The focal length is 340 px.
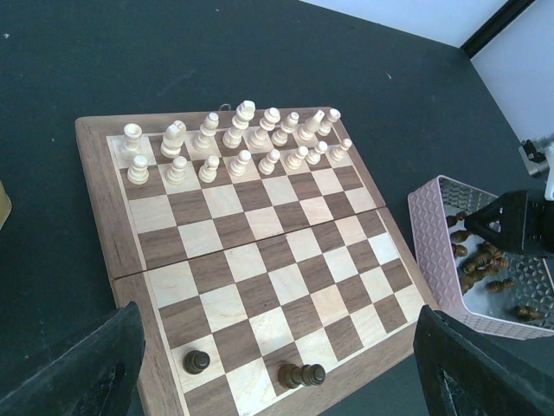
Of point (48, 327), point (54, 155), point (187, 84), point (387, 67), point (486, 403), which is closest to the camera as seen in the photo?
point (486, 403)

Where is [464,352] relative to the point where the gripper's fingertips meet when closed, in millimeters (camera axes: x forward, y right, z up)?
(-26, 38, 4)

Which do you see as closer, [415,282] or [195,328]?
[195,328]

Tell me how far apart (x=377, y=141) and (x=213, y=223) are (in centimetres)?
29.2

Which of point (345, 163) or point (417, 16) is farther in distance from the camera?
point (417, 16)

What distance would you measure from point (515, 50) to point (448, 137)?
14.08 inches

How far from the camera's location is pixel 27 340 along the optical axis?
22.2 cm

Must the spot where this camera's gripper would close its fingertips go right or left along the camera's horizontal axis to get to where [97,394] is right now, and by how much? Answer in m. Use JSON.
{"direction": "left", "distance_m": 0.043}

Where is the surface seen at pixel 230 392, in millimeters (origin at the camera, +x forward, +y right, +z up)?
(236, -33, -127)

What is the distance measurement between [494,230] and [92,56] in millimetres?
479

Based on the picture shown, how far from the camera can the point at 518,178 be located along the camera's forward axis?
607mm

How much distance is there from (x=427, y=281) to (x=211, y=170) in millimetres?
268

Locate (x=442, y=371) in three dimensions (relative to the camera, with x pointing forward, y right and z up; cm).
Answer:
(8.0, 3.9, -3.8)

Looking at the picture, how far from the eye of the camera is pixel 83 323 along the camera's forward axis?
23.8 centimetres

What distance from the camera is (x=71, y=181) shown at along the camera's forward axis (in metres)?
0.279

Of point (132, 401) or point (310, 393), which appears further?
point (310, 393)

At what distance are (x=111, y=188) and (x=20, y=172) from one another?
0.075m

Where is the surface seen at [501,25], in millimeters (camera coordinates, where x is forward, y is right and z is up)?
(739, 492, 407)

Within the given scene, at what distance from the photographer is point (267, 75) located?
441 millimetres

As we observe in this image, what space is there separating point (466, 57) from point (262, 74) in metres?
0.582

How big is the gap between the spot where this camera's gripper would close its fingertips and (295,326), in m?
0.192

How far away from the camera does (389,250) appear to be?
0.358 m

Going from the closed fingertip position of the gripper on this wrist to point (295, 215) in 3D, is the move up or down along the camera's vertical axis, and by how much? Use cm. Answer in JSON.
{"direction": "up", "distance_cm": 2.8}

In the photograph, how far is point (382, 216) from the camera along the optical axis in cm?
37.6

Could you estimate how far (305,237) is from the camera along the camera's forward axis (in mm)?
320

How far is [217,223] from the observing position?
28.9cm

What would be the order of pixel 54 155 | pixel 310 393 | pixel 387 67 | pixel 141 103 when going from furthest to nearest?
pixel 387 67 > pixel 141 103 > pixel 54 155 > pixel 310 393
